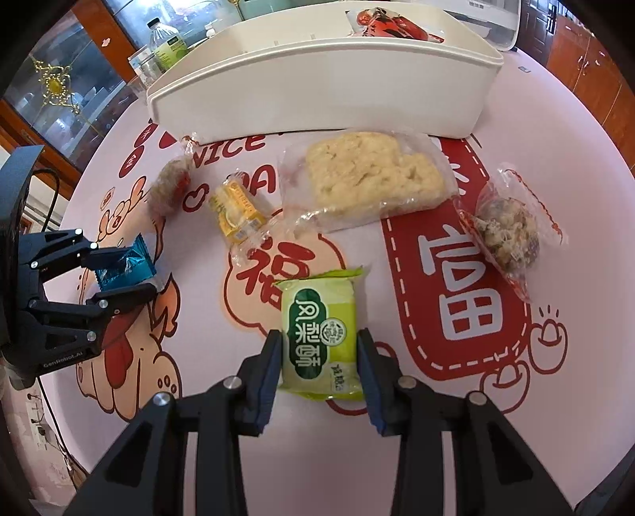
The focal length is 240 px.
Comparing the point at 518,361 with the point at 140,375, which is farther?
the point at 140,375

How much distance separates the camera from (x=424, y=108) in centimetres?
13.3

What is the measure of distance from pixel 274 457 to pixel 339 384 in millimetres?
68

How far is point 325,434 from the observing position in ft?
0.369

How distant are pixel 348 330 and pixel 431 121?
162mm

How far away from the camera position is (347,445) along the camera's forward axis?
108mm

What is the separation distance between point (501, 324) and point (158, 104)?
310 millimetres

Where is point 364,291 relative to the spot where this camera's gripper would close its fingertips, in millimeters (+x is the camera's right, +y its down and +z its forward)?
(25, -26, 5)

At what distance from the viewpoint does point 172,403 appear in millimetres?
61

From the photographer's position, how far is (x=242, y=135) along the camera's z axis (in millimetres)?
193

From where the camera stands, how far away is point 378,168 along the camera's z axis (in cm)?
12.3

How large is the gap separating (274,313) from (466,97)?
0.638 ft

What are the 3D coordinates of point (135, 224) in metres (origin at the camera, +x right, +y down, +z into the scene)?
(-0.191, -0.051, 0.198)

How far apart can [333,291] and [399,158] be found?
0.278ft

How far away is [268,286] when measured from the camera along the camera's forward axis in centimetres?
14.6

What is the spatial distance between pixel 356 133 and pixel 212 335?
0.512ft

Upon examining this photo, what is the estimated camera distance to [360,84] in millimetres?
125

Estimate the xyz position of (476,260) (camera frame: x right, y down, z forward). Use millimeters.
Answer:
(97, -8, 125)

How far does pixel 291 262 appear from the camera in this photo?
148 mm

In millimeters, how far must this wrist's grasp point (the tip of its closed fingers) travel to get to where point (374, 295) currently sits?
39

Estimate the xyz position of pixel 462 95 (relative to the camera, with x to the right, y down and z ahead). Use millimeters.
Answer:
(98, -121, 109)

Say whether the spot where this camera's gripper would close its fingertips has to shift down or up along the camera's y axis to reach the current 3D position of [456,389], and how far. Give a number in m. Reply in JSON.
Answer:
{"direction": "down", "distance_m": 0.027}

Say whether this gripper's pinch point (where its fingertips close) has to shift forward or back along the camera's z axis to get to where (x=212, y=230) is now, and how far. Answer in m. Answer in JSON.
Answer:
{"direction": "forward", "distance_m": 0.040}

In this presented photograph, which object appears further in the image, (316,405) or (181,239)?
(181,239)

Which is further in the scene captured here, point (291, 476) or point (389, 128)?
point (389, 128)
